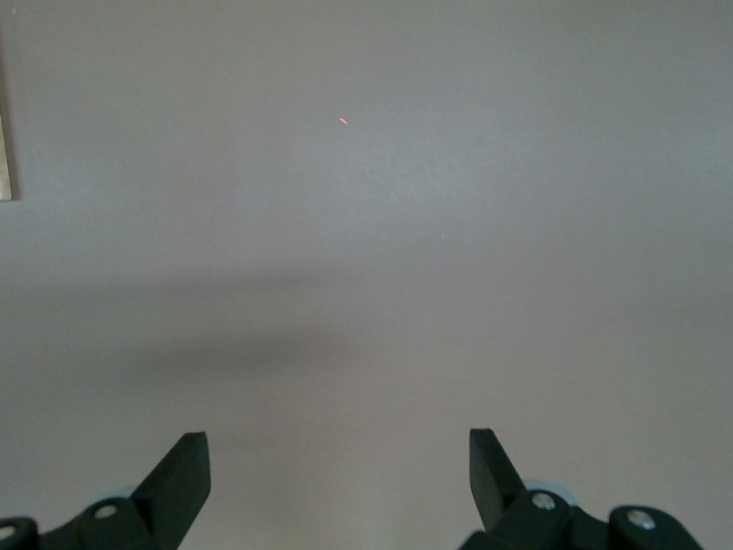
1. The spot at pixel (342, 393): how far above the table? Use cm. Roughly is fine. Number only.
0
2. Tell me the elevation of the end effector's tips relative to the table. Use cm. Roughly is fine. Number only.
42
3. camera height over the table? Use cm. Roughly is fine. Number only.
58
